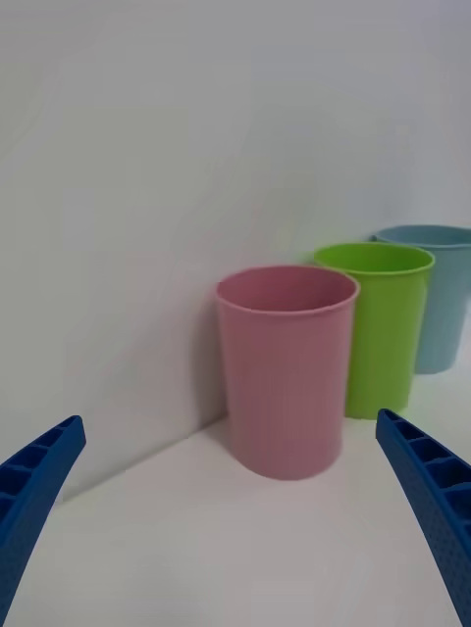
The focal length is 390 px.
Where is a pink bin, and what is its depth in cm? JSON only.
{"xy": [287, 349], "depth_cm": 38.7}
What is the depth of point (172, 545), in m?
0.394
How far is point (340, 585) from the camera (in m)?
0.343
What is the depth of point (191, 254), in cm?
46.6
